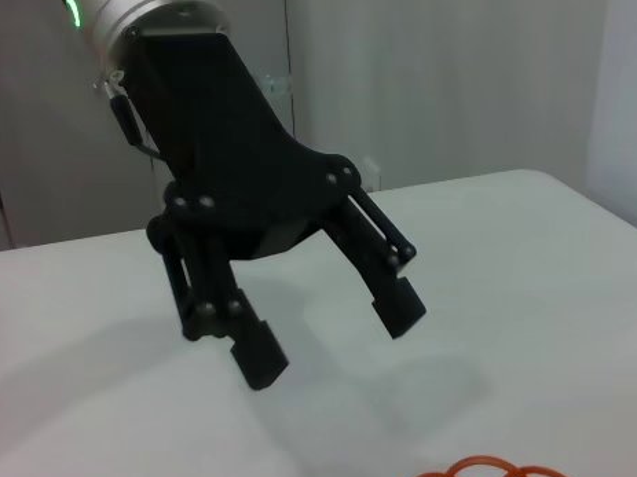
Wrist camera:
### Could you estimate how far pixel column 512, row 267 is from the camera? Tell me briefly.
Estimated at 653 millimeters.

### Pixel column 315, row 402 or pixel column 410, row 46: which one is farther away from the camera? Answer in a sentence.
Pixel column 410, row 46 is further away.

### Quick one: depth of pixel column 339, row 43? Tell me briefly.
Roughly 1764 millimeters.

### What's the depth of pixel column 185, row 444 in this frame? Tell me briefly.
About 474 millimeters.

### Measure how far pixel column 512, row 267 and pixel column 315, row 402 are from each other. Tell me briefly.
Close to 228 millimeters.

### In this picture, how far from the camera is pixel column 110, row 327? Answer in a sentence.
The depth is 584 millimeters.

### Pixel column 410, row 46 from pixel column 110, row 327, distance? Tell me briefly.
roughly 966 millimeters

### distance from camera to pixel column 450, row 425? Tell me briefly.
Close to 484 millimeters.

